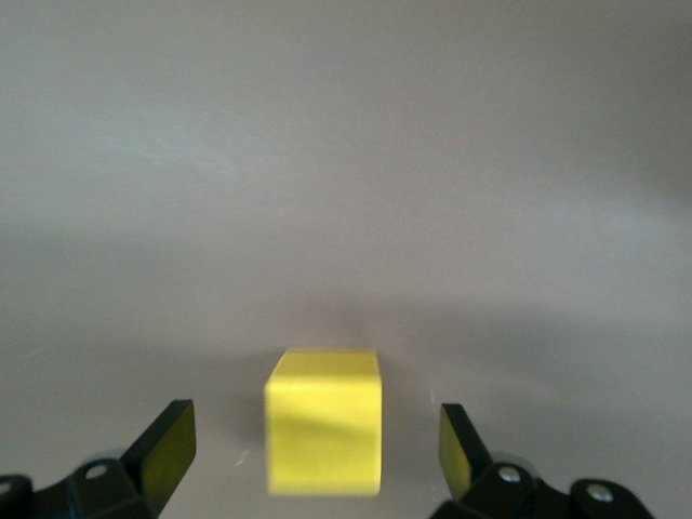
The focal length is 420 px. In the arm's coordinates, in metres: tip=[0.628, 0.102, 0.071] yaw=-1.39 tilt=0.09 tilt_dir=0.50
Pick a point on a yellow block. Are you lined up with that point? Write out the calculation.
Yellow block: at (322, 420)
Spot straight below the gripper: (324, 398)
Gap right in the picture ≈ -0.001 m
Gap up in the picture ≈ -0.009 m
Picture right, in the arm's axes = (cos(yaw), sin(yaw)) = (cos(-1.39), sin(-1.39)) = (0.180, -0.984)
Picture up, in the arm's axes = (-sin(yaw), cos(yaw)) = (0.984, 0.180)
Move = gap right * picture right + gap up * picture up = -0.001 * (0.180, -0.984) + (-0.009) * (0.984, 0.180) = (-0.009, -0.001) m
Goal = tip + move = (0.628, 0.102) + (-0.009, -0.001) = (0.619, 0.101) m
Distance to move = sqrt((-0.009)^2 + (-0.001)^2) = 0.009 m
Lined up (within 0.02 m)? 0.009 < 0.02, so yes
